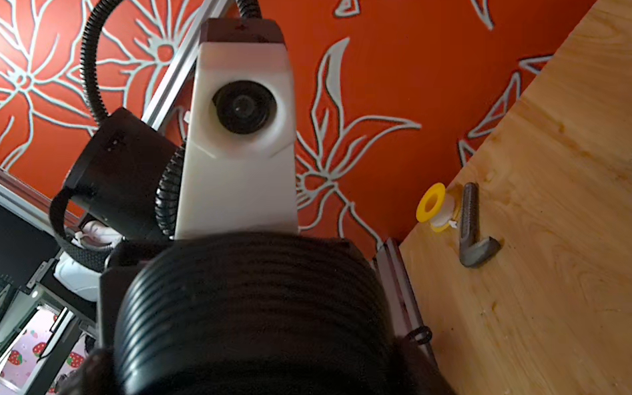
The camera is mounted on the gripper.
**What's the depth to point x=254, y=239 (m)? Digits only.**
0.089

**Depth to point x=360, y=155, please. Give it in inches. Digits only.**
28.4

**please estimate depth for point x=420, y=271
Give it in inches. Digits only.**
25.6

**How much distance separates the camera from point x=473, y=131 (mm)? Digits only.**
706

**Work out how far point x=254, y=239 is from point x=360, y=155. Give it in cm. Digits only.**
64.1

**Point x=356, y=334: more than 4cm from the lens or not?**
yes

